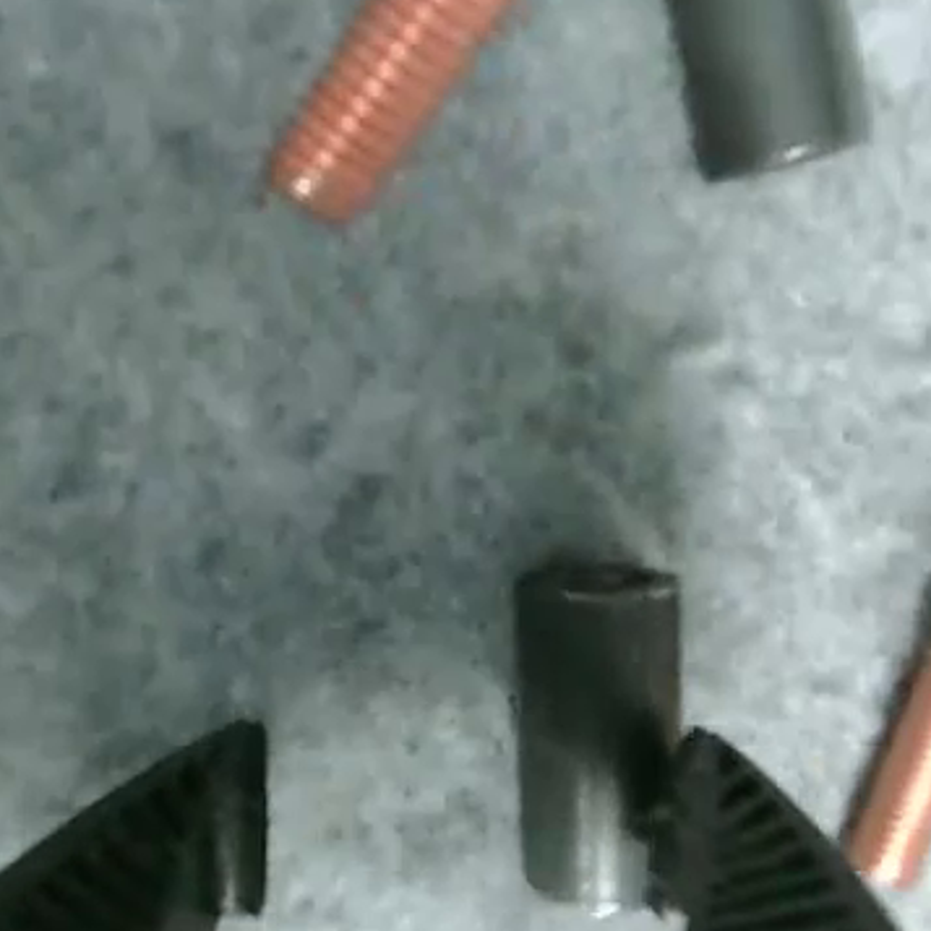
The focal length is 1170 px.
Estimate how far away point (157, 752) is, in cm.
11.9
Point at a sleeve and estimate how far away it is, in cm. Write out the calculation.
Position in the image: (598, 715)
Edges: (595, 561), (602, 915)
Size in the image = √((602 − 595)² + (915 − 561)²) = 354 px
Real size ≈ 3.8 cm
Distance = focal length × real size / size in the image = 1170 × 3.8 / 354 = 12.6 cm
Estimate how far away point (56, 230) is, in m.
0.109
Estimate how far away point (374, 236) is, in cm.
11.9
